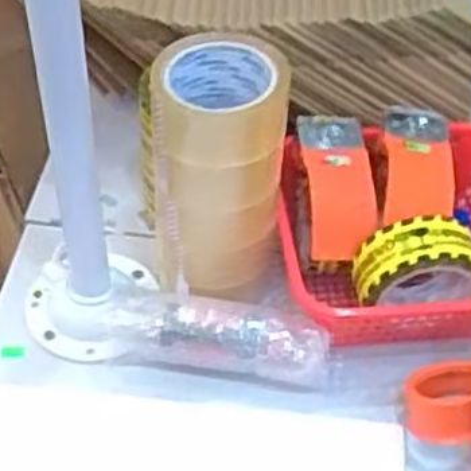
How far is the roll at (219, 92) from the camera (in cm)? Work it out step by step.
Opposite edges: (150, 100), (289, 100)
Actual span ≈ 10.6 cm
Span in pixels = 289 − 150 = 139 px
Focal length ≈ 920 px
Distance = focal length × actual span ÷ span in pixels = 920 × 10.6 ÷ 139 = 70.2 cm
